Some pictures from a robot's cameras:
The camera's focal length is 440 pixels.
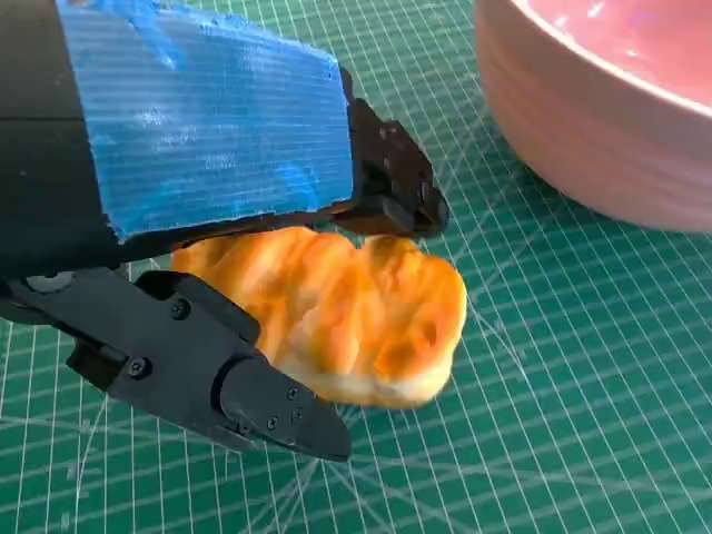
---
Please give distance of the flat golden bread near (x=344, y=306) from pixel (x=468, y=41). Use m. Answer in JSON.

{"estimate_m": 0.231}

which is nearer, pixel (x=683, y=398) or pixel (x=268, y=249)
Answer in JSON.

{"estimate": "pixel (x=268, y=249)"}

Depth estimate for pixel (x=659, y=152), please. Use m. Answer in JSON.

{"estimate_m": 0.133}

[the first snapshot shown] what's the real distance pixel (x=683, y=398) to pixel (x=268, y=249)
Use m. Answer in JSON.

{"estimate_m": 0.172}

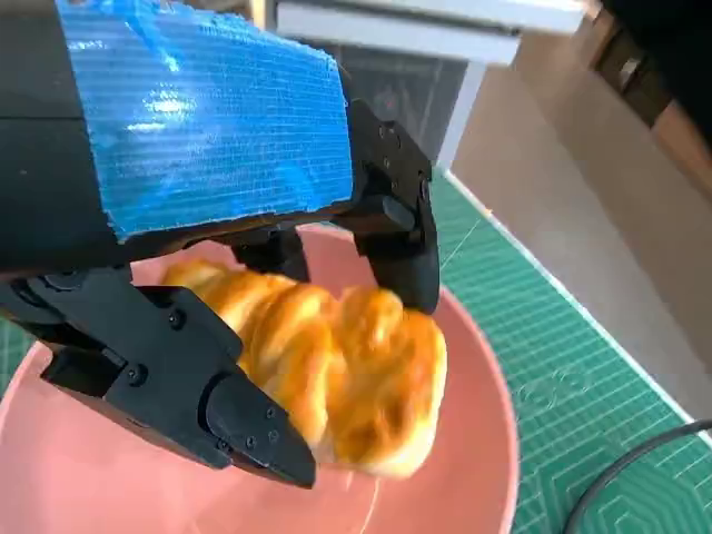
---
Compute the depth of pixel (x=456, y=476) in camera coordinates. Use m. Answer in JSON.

{"estimate_m": 0.200}

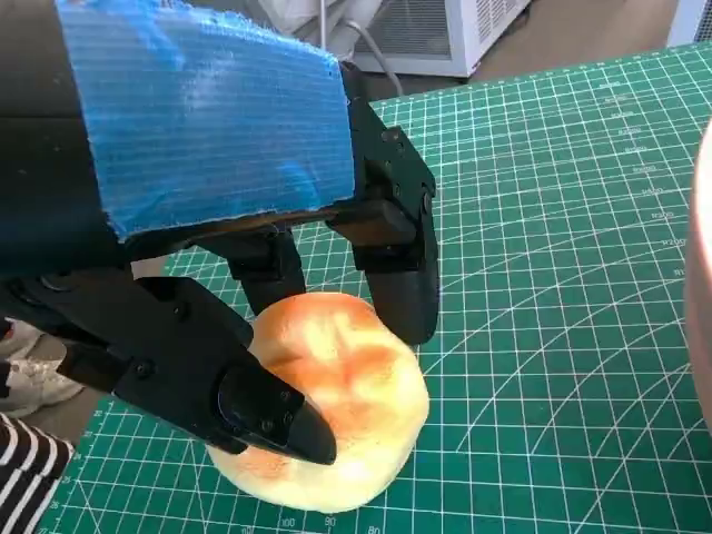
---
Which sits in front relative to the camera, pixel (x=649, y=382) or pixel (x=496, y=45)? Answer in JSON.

{"estimate": "pixel (x=649, y=382)"}

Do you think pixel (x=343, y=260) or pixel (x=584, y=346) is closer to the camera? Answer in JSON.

{"estimate": "pixel (x=584, y=346)"}

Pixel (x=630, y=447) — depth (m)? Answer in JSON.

{"estimate_m": 0.140}

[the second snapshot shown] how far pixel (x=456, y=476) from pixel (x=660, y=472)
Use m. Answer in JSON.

{"estimate_m": 0.163}

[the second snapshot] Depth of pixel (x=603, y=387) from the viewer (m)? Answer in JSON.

{"estimate_m": 0.311}

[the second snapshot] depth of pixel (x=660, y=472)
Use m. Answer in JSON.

{"estimate_m": 0.270}

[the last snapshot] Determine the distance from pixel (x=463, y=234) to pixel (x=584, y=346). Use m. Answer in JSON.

{"estimate_m": 0.076}

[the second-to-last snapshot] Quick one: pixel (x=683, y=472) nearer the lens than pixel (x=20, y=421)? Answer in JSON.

{"estimate": false}

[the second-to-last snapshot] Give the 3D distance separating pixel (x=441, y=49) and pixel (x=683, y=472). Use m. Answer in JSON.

{"estimate_m": 0.869}

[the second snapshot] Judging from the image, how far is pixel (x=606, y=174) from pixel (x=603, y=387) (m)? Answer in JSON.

{"estimate_m": 1.935}

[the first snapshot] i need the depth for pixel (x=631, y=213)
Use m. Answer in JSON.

{"estimate_m": 0.167}

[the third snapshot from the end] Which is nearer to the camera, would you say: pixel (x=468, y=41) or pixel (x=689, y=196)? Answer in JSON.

{"estimate": "pixel (x=689, y=196)"}

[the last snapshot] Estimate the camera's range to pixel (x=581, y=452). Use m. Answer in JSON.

{"estimate_m": 0.143}

